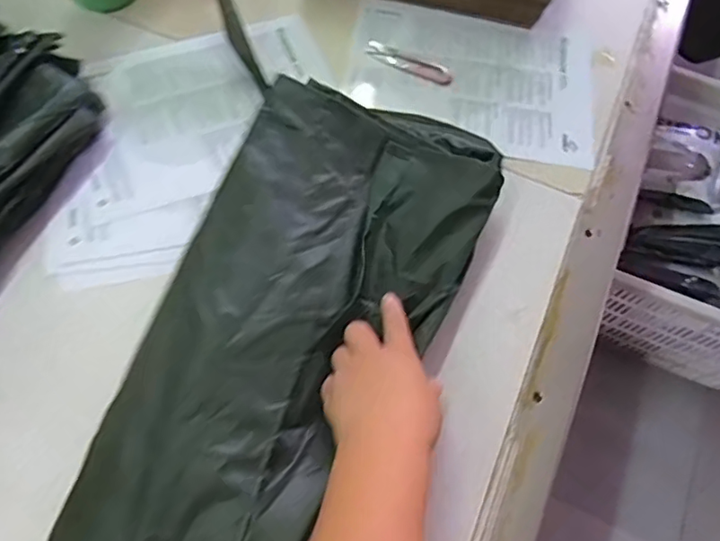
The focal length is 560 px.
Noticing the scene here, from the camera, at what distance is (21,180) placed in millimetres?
512

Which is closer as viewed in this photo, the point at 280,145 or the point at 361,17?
the point at 280,145

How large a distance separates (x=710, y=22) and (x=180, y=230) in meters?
0.917

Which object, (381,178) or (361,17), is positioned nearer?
(381,178)

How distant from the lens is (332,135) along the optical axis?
1.741 feet

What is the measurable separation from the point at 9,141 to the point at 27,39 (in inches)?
5.01

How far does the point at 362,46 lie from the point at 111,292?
0.398 metres

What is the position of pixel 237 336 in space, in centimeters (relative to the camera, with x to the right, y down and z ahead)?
(-8.9, 4.8, 40.7)

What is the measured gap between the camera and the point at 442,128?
1.854 ft

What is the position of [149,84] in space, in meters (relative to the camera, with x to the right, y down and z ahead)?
(-0.232, -0.205, 0.618)

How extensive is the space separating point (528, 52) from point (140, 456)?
0.606 metres

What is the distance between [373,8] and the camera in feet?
2.261

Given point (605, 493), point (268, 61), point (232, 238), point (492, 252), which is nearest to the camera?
point (232, 238)

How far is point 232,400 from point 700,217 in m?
1.300

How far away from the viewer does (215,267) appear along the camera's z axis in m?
0.437

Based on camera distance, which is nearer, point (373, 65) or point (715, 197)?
point (373, 65)

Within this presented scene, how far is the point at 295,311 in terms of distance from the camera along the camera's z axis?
0.441 meters

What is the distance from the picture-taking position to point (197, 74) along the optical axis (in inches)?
24.64

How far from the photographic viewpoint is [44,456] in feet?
1.544

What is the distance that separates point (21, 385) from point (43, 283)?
92 mm

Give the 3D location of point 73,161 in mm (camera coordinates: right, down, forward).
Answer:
(-293, -112, 574)

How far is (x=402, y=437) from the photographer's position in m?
0.344

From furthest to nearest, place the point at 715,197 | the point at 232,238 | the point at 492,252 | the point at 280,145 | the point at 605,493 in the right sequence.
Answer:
1. the point at 605,493
2. the point at 715,197
3. the point at 492,252
4. the point at 280,145
5. the point at 232,238
